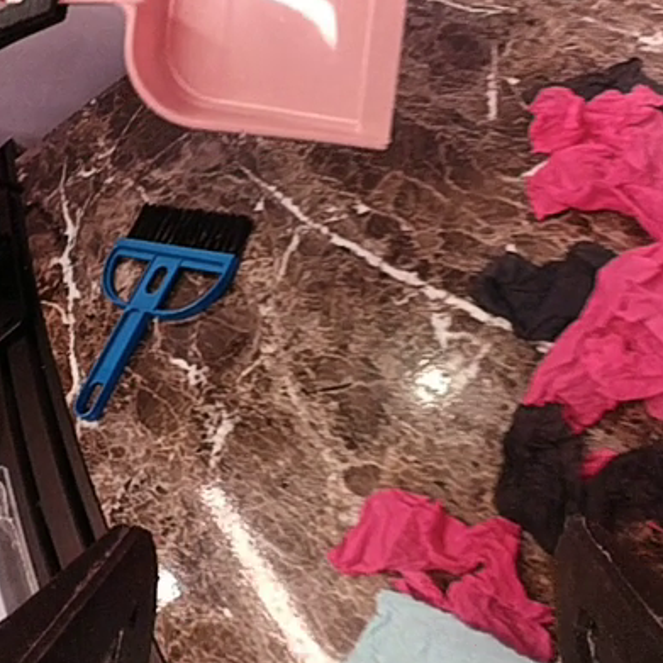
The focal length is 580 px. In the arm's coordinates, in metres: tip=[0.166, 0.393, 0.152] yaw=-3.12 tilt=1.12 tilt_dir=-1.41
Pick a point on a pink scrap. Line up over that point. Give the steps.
Pink scrap: pixel (445, 551)
Spot straight below the gripper: (450, 603)
Offset right in the picture ≈ -0.002 m
Offset up in the picture ≈ 0.022 m
Picture right, in the arm's axes = (cos(yaw), sin(yaw)) = (cos(-3.12), sin(-3.12)) = (-1.000, -0.022)
Picture up, in the arm's axes = (-sin(yaw), cos(yaw)) = (0.022, -1.000)
Move = offset right × picture right + offset up × picture up = -0.002 × (-1.000, -0.022) + 0.022 × (0.022, -1.000) = (0.002, -0.022) m
Goal = tip + move = (0.166, 0.393) + (0.002, -0.022) = (0.168, 0.371) m
Distance to move = √(0.002² + (-0.022)²) = 0.022 m
Already lined up (within 0.02 m)? 0.022 ≥ 0.02, so no
